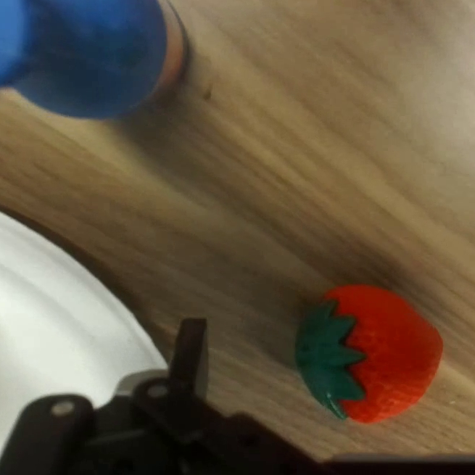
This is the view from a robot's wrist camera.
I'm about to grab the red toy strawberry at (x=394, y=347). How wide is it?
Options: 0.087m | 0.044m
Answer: 0.044m
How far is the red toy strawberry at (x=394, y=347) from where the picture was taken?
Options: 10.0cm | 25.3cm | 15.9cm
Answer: 15.9cm
